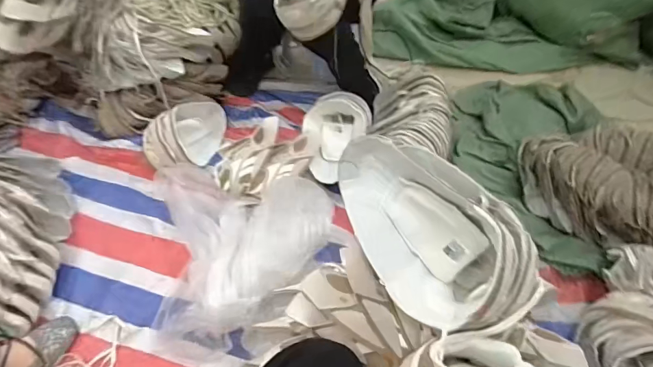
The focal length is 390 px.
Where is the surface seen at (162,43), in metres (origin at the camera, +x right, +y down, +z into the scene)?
(-0.453, -0.388, 1.069)

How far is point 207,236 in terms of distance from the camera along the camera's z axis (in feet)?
2.850

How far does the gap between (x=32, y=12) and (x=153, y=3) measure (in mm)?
298

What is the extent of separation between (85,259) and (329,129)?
70.7 centimetres

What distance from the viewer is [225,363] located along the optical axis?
796mm

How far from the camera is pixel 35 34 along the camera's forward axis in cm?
99.2

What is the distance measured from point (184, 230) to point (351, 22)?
75.6cm

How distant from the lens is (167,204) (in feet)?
3.284

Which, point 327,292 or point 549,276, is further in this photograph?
point 549,276

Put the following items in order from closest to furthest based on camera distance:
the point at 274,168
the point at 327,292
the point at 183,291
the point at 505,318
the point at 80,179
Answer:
the point at 505,318 < the point at 327,292 < the point at 183,291 < the point at 274,168 < the point at 80,179

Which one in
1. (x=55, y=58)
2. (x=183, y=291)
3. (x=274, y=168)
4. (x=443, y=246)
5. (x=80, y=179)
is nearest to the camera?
(x=443, y=246)

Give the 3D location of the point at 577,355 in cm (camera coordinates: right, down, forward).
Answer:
(36.8, 25.1, 57.4)

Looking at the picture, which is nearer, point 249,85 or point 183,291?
point 183,291

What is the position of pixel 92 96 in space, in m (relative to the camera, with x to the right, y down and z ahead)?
(-0.729, -0.270, 1.201)

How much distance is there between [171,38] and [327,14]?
0.448 metres

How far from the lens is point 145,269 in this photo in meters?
0.908

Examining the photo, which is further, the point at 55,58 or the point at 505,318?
the point at 55,58

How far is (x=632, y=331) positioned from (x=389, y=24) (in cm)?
123.8

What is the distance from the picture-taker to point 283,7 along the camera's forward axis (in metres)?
0.943

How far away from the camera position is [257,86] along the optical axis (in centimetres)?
135.8

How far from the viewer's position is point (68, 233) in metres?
0.952

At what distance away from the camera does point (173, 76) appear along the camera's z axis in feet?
3.667

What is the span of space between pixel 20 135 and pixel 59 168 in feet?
0.703
